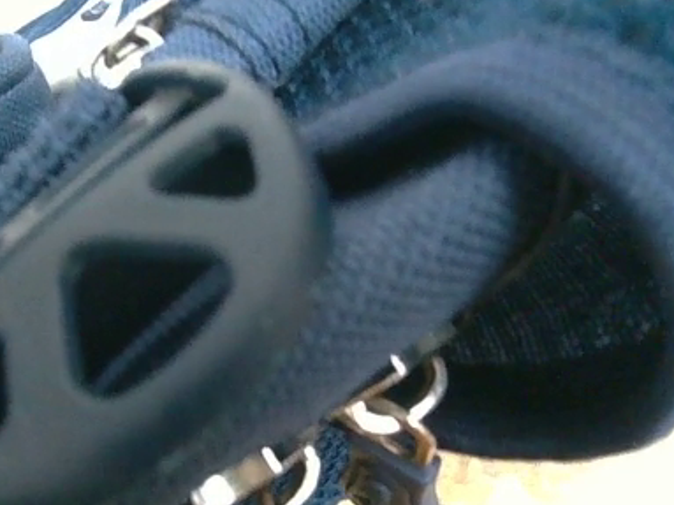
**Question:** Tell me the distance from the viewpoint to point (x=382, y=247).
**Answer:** 2.0 in.

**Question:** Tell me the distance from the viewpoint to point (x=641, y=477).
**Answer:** 9.3 in.

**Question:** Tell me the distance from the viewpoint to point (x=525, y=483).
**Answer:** 9.1 in.

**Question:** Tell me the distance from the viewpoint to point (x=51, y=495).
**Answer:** 1.8 in.

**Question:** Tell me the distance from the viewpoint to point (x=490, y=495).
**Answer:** 8.9 in.

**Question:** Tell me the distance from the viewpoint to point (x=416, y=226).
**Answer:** 2.1 in.

